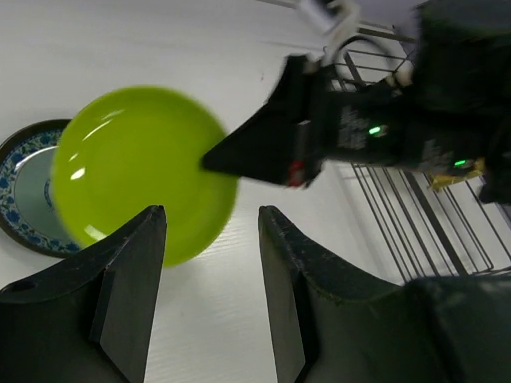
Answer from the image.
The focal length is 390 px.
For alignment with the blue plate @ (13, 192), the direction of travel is left.
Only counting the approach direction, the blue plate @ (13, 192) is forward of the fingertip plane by 12 cm.
